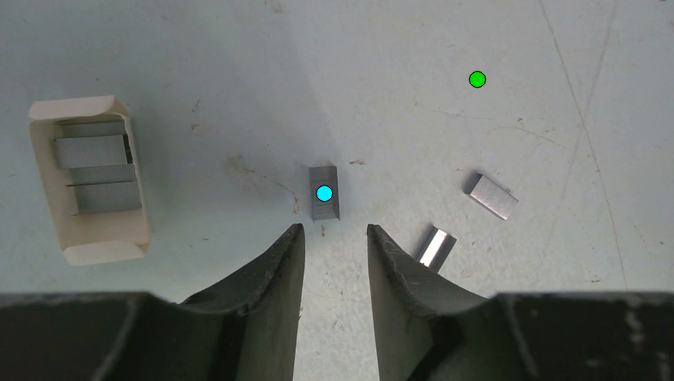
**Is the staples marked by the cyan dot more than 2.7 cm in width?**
No

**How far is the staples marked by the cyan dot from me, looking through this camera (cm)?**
Maybe 16.6 cm.

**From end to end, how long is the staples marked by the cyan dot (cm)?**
2.6 cm, roughly.

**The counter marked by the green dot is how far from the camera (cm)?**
I'd estimate 16.9 cm.

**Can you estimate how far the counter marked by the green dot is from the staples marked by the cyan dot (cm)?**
About 9.4 cm, straight-line.

